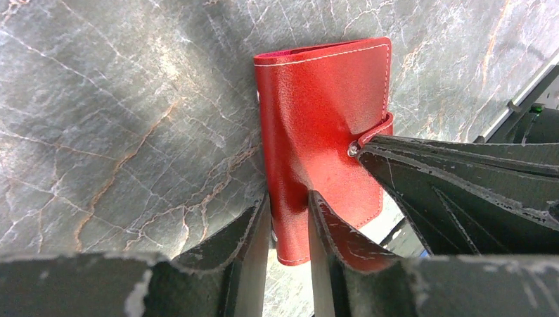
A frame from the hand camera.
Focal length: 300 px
**the surface at 71,168 vs the surface at 295,39, which is further away**
surface at 295,39

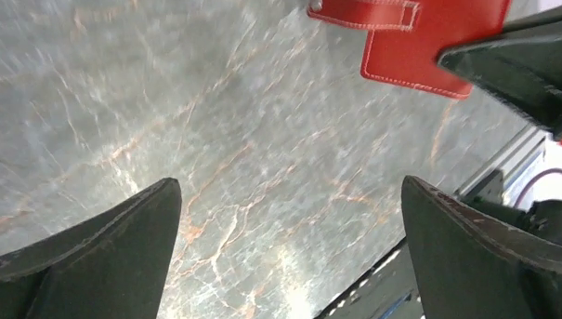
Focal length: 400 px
**the surface at 79,134 vs the surface at 322,112, which is further away**
surface at 322,112

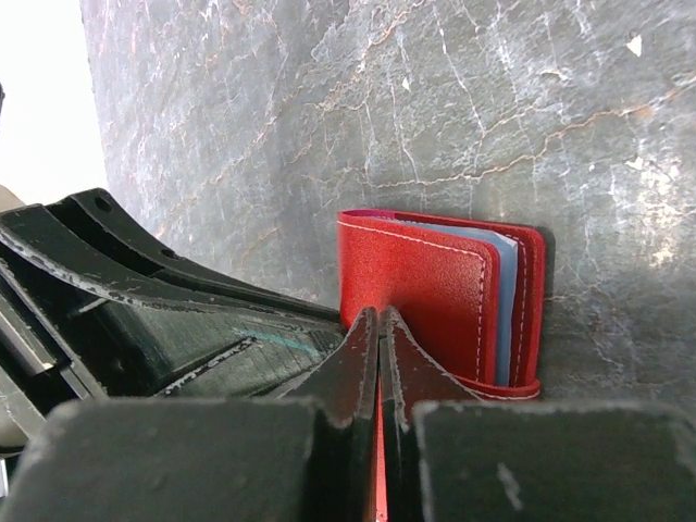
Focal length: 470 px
**the surface at 543,241 vs the surface at 424,344, which is further away**
surface at 424,344

